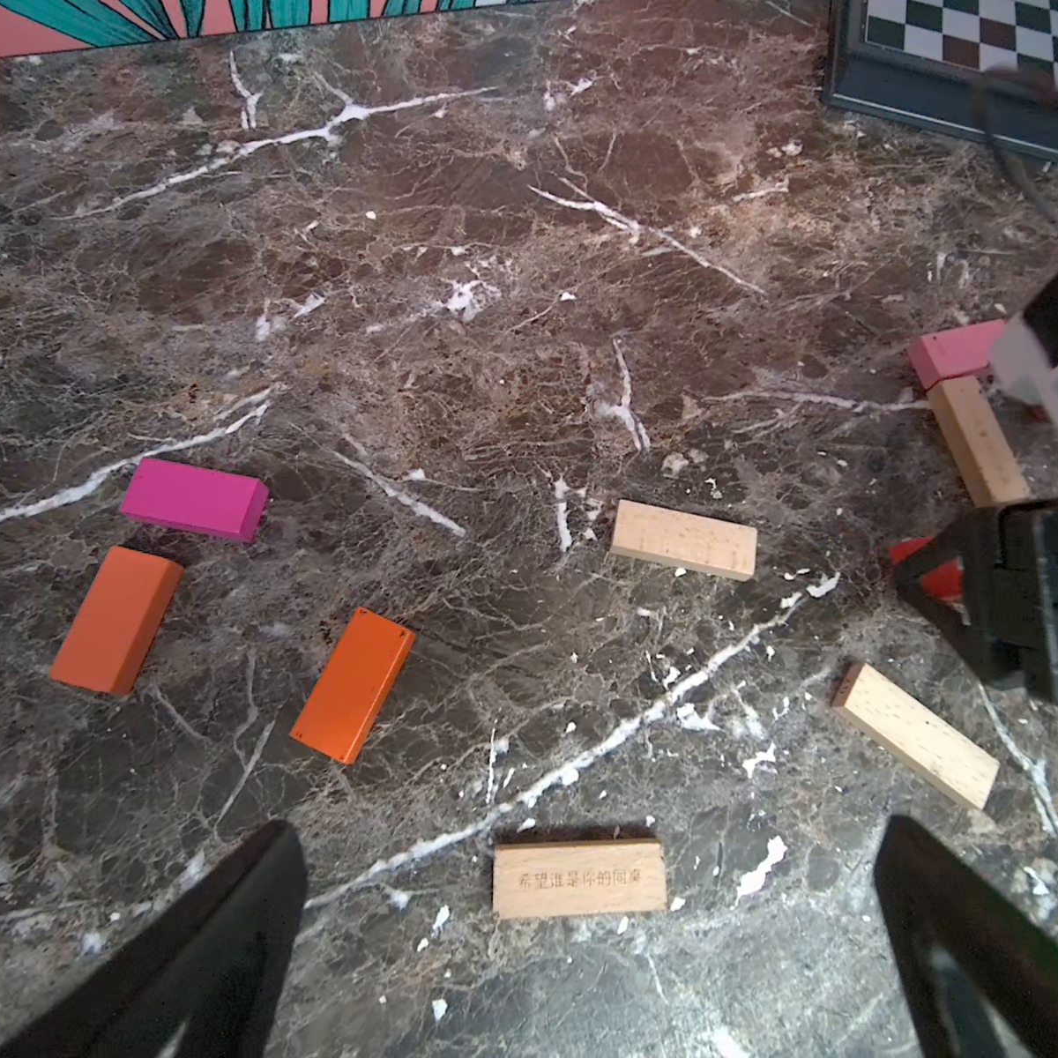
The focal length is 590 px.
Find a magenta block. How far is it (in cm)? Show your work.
Pixel: (195, 500)
Edge pixels: (129, 485), (264, 513)
Size in pixels = √((264 − 129)² + (513 − 485)²) = 138 px
Actual size ≈ 6.5 cm
Depth = focal length × actual size ÷ size in pixels = 590 × 6.5 ÷ 138 = 27.8 cm
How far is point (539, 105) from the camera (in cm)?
42.3
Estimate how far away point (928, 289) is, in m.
0.40
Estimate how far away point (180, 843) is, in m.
0.26
